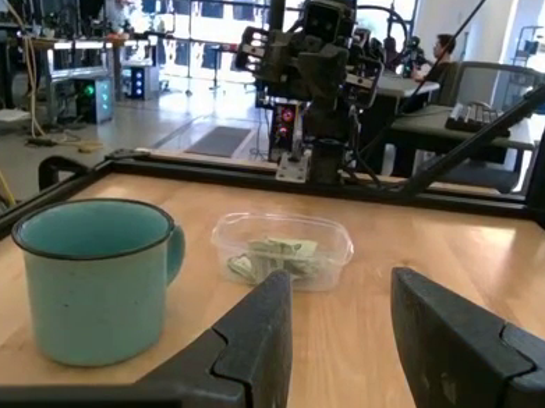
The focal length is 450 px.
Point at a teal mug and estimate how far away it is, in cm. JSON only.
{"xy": [130, 266], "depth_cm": 31.0}
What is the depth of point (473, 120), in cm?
110.5
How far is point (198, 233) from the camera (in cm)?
57.4
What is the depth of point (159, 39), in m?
4.663
